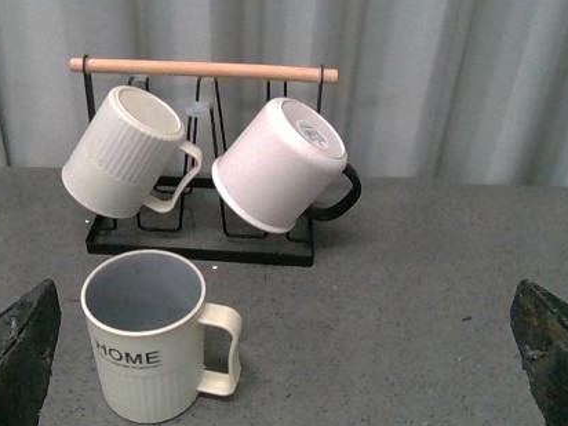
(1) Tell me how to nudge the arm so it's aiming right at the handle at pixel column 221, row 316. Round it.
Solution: 1 cm to the left and 20 cm down
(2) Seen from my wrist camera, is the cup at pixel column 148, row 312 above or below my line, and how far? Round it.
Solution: 25 cm down
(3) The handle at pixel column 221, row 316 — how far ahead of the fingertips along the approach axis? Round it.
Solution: 19 cm
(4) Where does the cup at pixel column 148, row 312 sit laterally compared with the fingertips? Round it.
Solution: 7 cm to the left
